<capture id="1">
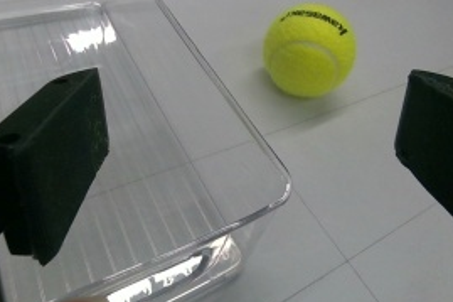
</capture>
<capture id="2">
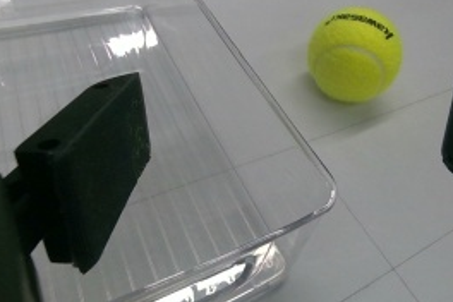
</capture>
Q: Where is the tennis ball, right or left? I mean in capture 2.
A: Right.
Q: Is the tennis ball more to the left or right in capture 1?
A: Right.
